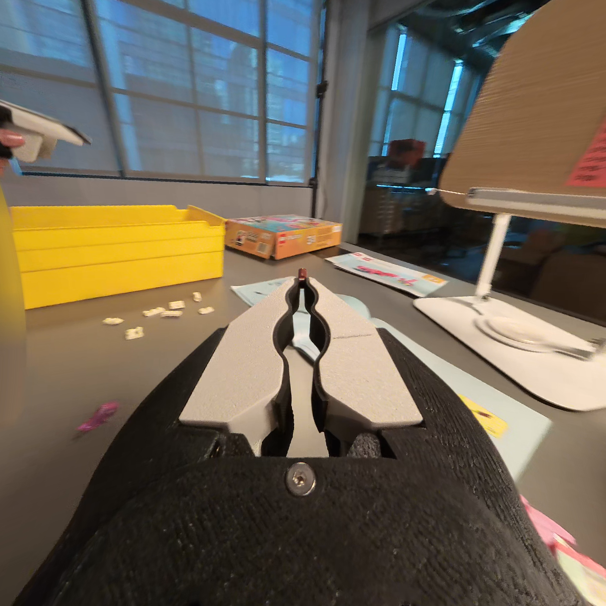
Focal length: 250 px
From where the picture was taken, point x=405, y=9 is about 250 centimetres away.
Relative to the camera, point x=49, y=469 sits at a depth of 16 centimetres.
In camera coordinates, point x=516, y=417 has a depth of 21 centimetres.
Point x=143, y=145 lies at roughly 244 centimetres from the camera.
